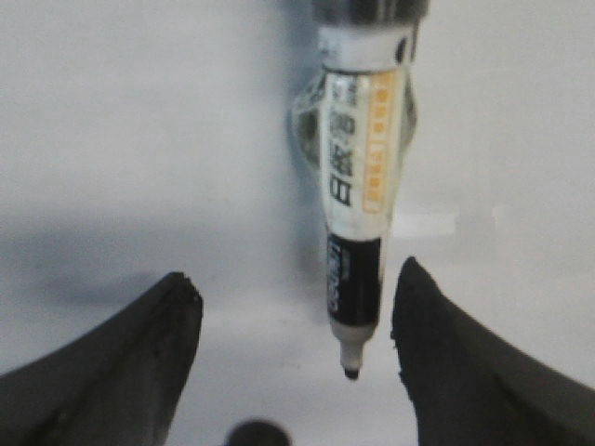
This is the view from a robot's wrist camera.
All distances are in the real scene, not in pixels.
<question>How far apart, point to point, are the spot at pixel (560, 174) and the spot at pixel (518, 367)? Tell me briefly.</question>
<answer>approx 80mm</answer>
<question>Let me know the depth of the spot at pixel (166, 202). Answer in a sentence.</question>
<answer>I'd say 130mm.</answer>
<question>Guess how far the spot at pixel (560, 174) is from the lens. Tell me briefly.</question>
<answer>Estimated at 135mm.</answer>
